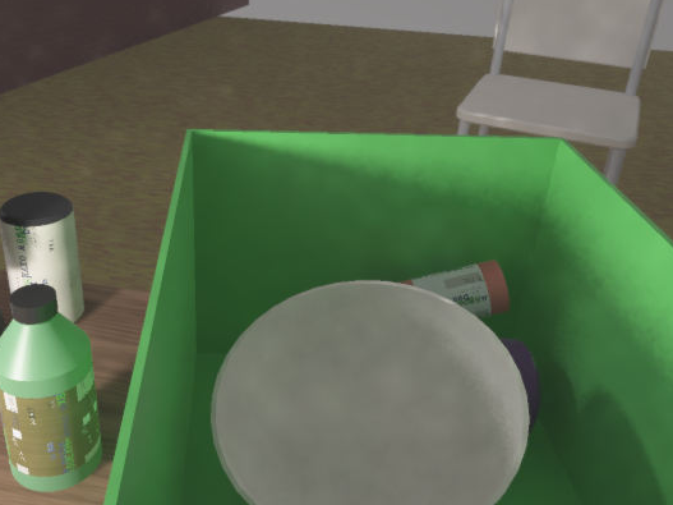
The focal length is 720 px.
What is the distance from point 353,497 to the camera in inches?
18.33

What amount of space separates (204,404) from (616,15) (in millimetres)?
1860

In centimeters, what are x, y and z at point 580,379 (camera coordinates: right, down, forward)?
(17.8, 9.3, 55.2)

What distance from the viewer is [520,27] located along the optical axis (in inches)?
84.37

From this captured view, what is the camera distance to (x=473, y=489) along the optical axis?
1.466ft

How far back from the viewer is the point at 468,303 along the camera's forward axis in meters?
0.581

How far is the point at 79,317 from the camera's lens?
68.6cm

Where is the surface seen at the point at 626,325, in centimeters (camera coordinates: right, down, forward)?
(18.7, 4.7, 49.0)

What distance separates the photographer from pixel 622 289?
49.4 cm

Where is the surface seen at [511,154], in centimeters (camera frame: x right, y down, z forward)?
(13.9, -7.9, 59.1)

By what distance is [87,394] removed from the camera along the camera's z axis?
1.632 ft

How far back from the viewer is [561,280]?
1.920 feet

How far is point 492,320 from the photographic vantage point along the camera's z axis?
673 mm
